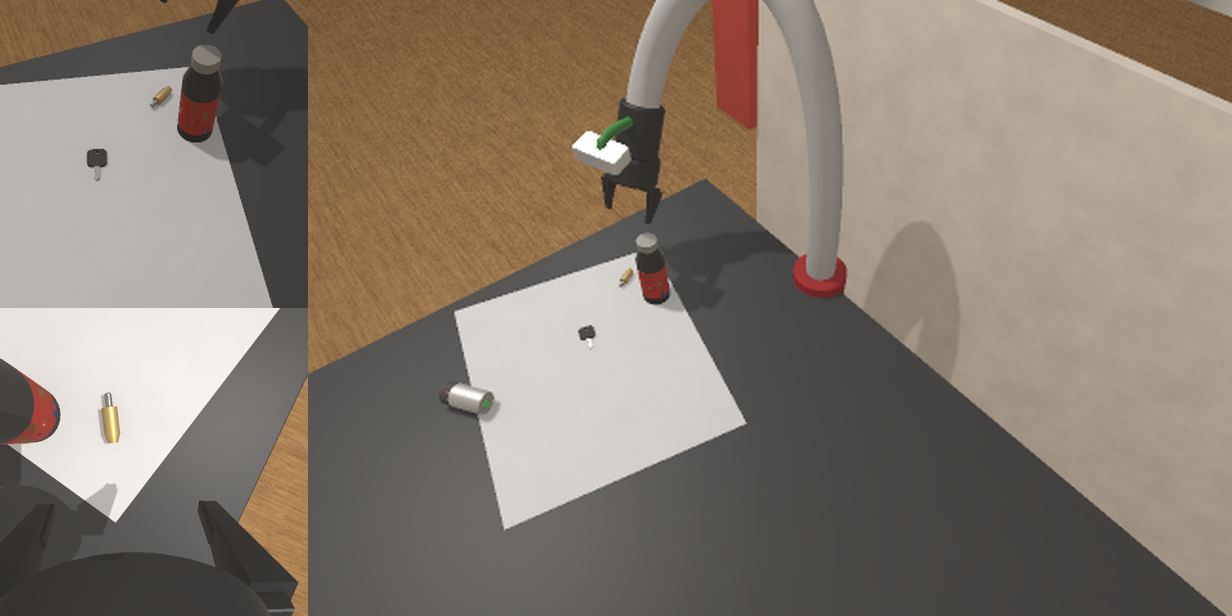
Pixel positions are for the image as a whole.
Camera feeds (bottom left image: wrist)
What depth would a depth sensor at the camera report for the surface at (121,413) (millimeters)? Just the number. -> 227
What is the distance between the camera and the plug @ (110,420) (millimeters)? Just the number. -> 214
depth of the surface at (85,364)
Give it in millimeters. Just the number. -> 220
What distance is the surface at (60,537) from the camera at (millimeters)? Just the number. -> 229
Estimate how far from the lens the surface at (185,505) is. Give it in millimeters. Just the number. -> 241
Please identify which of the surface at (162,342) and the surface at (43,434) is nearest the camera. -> surface at (43,434)
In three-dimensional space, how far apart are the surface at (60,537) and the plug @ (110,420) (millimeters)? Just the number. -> 104
